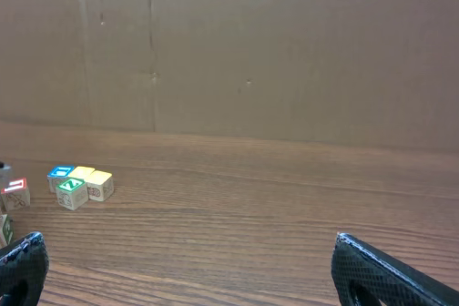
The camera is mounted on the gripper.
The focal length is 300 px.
**Question:** Not the pixel distance, the real one: how far is the small wooden block @ x=72, y=198 from the yellow block @ x=82, y=172? A rough figure will do.
**Answer:** 2 inches.

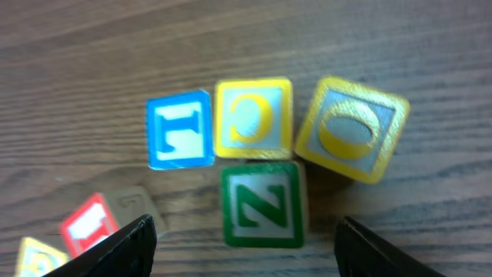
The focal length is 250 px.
**Question:** Not the pixel distance, the real one: how far is the blue block @ x=180, y=141 from the yellow-edged block @ x=40, y=258? A rough figure will do.
**Answer:** 4 inches.

